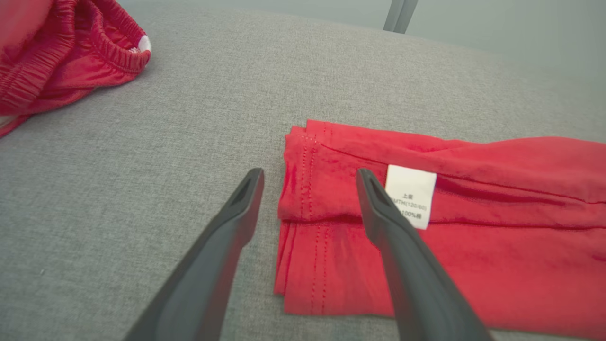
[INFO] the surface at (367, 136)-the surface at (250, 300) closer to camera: The surface at (250, 300)
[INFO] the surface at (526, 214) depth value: 133 millimeters
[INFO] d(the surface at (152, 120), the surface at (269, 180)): 100 millimeters
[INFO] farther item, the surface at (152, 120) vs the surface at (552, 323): The surface at (152, 120)
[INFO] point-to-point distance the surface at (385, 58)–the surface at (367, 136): 164 millimeters
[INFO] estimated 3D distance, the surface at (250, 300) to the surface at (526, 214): 166 millimeters
